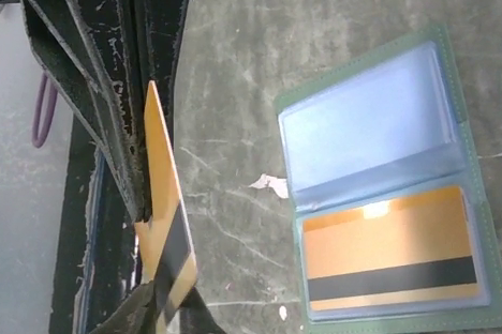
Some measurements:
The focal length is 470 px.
To fit around the tan credit card at column 387, row 249, the fingers should spread 5.3 cm.
